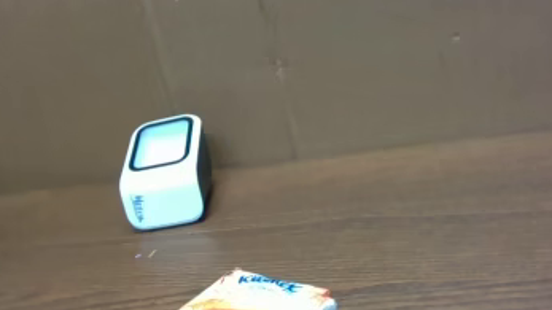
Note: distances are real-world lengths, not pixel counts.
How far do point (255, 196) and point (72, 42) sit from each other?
319 millimetres

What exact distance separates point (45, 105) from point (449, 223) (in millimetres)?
555

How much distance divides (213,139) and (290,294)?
48.5cm

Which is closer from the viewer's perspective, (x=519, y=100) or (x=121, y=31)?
(x=519, y=100)

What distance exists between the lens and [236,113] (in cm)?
65.1

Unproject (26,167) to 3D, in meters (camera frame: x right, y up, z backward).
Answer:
(-0.388, -0.019, -0.768)

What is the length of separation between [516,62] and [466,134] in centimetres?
8.9

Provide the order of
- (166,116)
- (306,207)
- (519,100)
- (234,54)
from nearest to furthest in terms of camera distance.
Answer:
(306,207)
(519,100)
(234,54)
(166,116)

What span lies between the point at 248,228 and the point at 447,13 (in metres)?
0.298

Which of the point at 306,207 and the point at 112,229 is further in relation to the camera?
the point at 112,229

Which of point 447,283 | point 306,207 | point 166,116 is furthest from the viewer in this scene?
point 166,116

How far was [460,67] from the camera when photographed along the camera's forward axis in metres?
0.572

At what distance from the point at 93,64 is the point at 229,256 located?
0.346 metres

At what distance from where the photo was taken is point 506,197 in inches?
18.68

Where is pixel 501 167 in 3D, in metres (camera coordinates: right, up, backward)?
(0.219, -0.014, -0.527)

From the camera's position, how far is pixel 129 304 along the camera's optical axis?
0.441 m

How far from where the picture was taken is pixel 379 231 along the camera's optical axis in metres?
0.467

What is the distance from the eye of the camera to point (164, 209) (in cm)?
54.6

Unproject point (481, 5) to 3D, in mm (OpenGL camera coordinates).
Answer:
(202, 147, -544)

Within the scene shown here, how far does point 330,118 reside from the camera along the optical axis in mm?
626

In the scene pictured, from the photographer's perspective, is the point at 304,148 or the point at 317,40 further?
the point at 304,148

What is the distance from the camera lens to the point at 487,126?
23.29 inches

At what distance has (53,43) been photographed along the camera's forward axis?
2.188ft
